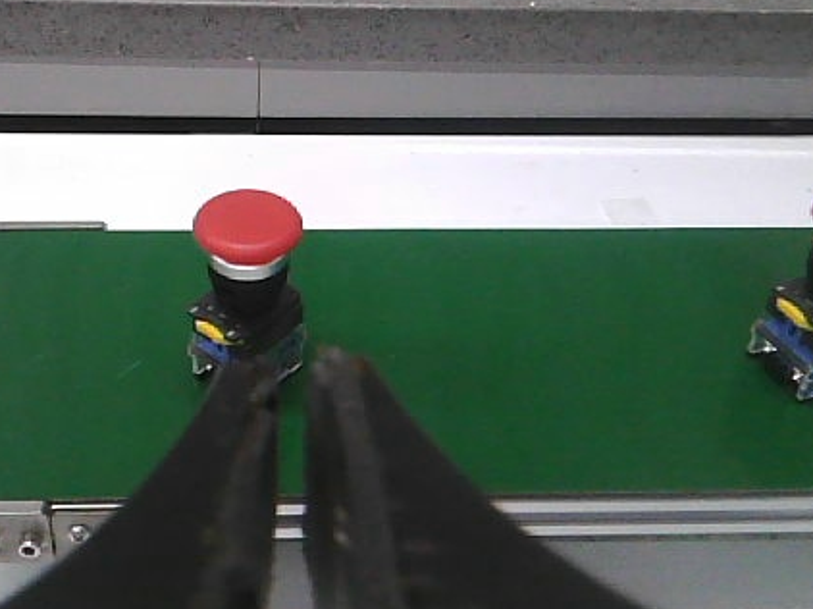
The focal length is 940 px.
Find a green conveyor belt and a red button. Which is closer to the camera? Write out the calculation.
Green conveyor belt: pixel (571, 361), depth ≈ 37.8 cm
Red button: pixel (245, 226), depth ≈ 33.2 cm
Comparison: 33.2 < 37.8
Answer: red button
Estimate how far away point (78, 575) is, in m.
0.07
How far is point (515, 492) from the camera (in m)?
0.33
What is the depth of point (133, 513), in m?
0.08
